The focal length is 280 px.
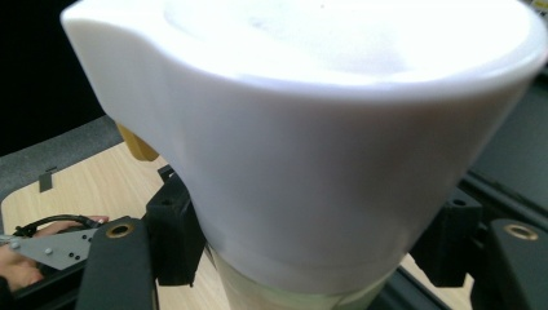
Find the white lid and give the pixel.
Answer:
(309, 129)

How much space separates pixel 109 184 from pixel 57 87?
1.013 meters

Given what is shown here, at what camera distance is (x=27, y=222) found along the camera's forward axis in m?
0.431

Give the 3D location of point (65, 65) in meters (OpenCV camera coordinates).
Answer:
(-0.884, -0.380, 1.183)

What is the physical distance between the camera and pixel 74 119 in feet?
4.335

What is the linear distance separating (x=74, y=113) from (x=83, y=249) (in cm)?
128.5

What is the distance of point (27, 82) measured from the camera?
3.582ft

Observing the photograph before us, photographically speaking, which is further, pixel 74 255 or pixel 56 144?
pixel 56 144

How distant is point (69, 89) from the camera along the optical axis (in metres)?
1.243

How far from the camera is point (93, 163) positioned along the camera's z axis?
520 mm

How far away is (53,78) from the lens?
1.166 metres

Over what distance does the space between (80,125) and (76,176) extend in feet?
3.475

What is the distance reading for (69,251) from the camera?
295 mm

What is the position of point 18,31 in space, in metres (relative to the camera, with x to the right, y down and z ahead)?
(-0.915, -0.442, 1.005)

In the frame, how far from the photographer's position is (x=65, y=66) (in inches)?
46.66

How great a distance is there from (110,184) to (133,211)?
77mm
